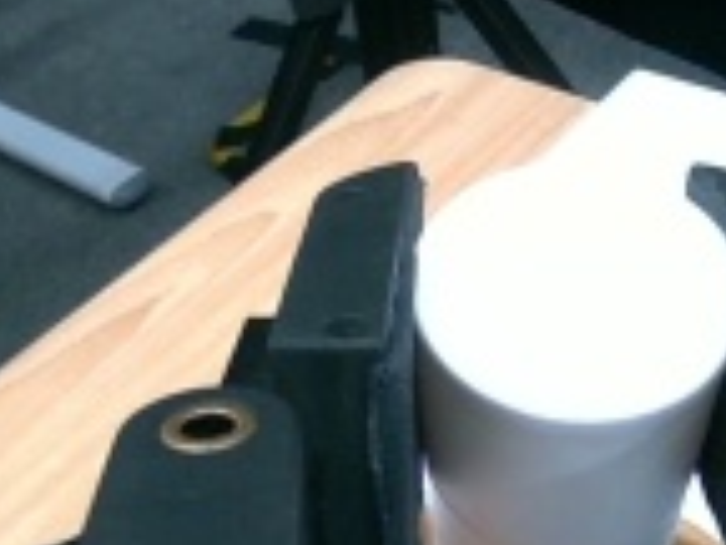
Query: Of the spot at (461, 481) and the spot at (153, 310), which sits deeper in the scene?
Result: spot at (153, 310)
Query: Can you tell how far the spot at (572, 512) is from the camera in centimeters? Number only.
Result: 8.7
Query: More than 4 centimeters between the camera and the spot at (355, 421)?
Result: Yes.
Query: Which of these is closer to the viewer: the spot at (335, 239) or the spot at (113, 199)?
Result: spot at (335, 239)
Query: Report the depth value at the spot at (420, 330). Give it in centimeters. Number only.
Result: 8.9
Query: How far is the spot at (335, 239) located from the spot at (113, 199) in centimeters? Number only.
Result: 141.8
